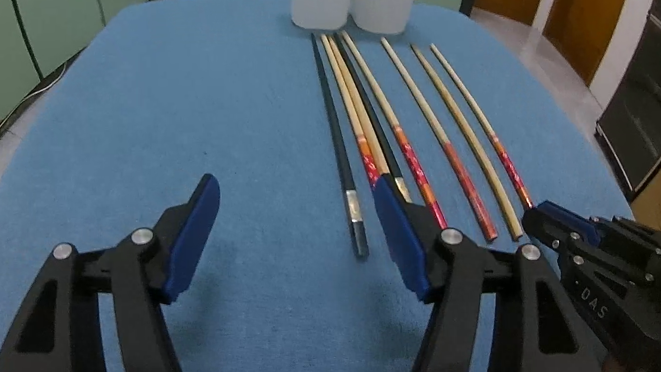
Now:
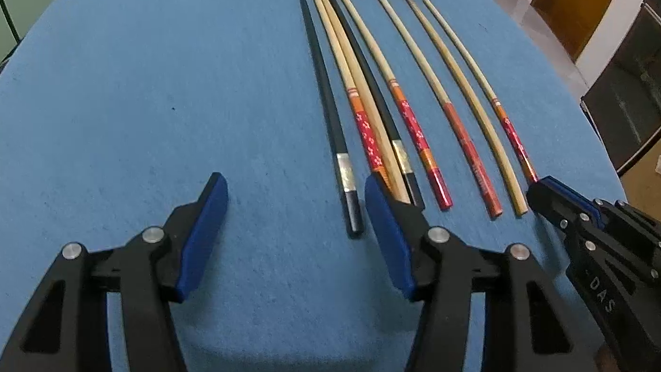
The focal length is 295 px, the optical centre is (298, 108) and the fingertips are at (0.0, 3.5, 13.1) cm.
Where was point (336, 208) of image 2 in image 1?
[345, 236]
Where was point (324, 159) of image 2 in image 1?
[335, 195]
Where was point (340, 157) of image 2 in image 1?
[349, 193]
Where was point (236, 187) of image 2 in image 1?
[258, 216]
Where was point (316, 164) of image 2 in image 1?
[329, 200]
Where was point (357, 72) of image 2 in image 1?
[365, 120]
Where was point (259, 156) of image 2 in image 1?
[278, 191]
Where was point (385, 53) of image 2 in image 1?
[390, 101]
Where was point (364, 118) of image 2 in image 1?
[370, 160]
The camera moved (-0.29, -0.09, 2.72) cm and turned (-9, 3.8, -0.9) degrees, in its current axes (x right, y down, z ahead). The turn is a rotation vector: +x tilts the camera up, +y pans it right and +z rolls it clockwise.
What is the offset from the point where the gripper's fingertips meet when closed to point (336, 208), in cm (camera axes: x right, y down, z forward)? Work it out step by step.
Same point in image 1: (345, 236)
Lens distortion: too large to triangulate
Estimated depth: about 12.8 cm
Right of the camera: about 1.8 cm
Down from the camera: about 4.5 cm
From the fingertips = (right, down, depth) - fingertips = (1.8, 4.5, 12.8) - (0.0, 3.5, 13.1) = (1.8, 1.0, -0.3) cm
Between the fingers? yes
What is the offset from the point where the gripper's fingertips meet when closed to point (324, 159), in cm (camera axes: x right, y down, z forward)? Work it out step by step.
Same point in image 1: (335, 195)
Lens distortion: too large to triangulate
Estimated depth: about 14.5 cm
Right of the camera = (x - centre x) * depth / focal length = (324 - 298) * 14.5 / 295 = 1.3 cm
Down from the camera = (y - centre y) * depth / focal length = (159 - 108) * 14.5 / 295 = 2.5 cm
From the fingertips = (right, down, depth) - fingertips = (1.3, 2.5, 14.5) - (0.0, 3.5, 13.1) = (1.3, -1.0, 1.4) cm
Between the fingers? no
